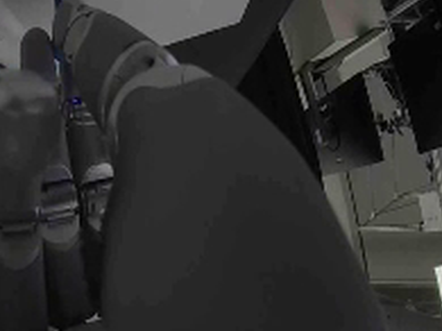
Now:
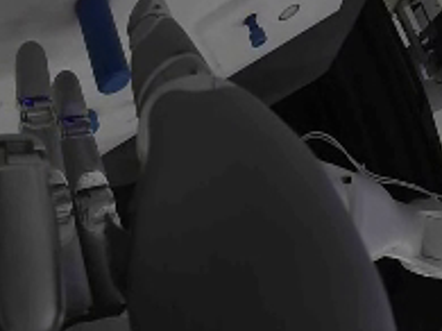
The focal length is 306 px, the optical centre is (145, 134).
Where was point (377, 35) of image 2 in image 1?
[277, 91]
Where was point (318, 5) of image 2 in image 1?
out of view
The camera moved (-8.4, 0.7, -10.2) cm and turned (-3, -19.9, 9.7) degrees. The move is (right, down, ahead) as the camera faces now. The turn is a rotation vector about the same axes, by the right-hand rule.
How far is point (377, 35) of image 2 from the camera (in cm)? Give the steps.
Match in image 1: (277, 91)
Lens distortion: too large to triangulate
Depth by eye ≈ 118.7 cm
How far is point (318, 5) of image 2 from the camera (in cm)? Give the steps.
Match in image 1: out of view, so can't triangulate
Depth by eye ≈ 28.3 cm
